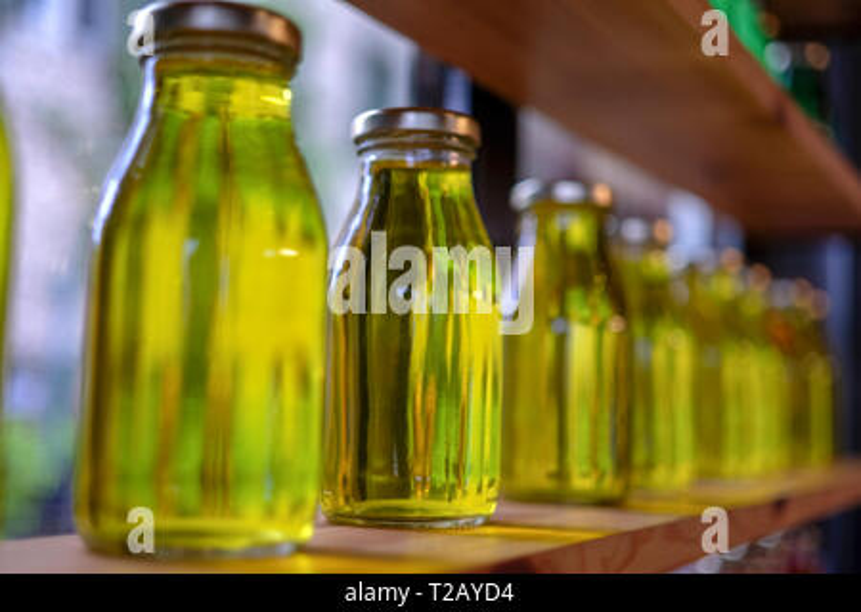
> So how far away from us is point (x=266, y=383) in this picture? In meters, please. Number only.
0.445
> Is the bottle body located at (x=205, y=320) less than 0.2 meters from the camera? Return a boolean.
False
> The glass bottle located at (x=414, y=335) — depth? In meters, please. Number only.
0.524
